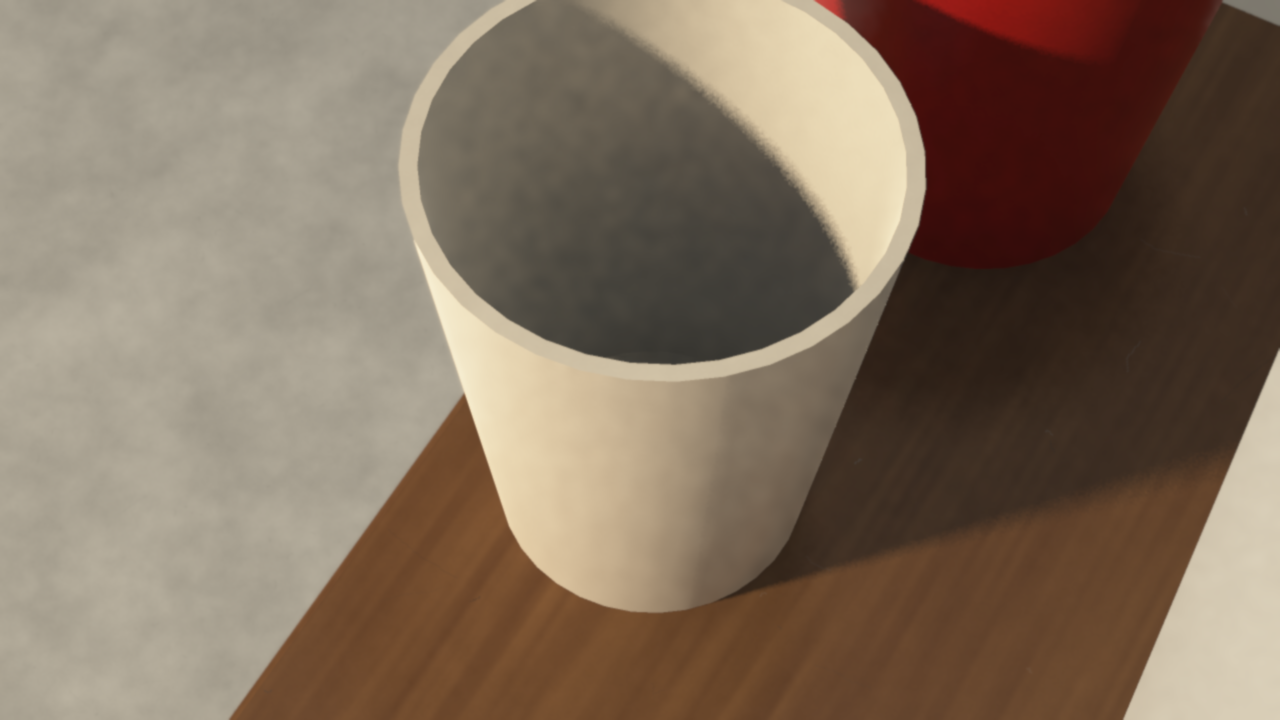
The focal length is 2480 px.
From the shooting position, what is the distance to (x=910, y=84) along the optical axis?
17.91 inches

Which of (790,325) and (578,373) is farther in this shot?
(790,325)

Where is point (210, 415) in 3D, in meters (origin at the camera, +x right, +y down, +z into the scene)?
(-0.254, 0.033, 1.469)

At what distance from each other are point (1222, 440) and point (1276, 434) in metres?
0.221

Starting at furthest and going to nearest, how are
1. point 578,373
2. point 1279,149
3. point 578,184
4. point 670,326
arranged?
point 1279,149 → point 670,326 → point 578,184 → point 578,373

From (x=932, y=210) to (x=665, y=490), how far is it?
10.9cm

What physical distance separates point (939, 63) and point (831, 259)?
0.133ft

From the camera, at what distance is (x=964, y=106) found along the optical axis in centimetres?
45.4

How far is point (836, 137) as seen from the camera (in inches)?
16.68

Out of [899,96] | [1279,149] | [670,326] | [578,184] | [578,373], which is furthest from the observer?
[1279,149]

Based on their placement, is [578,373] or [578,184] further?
[578,184]

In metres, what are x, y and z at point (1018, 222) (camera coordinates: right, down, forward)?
(0.075, -0.027, 0.490)

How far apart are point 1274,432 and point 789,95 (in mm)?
169

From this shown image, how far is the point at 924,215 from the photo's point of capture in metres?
0.494

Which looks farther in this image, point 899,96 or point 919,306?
point 919,306

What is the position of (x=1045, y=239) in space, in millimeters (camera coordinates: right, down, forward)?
(82, -24, 501)

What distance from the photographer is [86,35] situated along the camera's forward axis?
5.332ft

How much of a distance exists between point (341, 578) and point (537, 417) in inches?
3.41

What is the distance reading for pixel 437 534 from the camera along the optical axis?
1.552ft

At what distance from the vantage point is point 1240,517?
0.936 feet

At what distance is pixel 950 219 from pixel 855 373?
0.086 m

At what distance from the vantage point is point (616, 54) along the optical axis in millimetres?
430

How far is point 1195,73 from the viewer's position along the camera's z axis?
1.762 ft
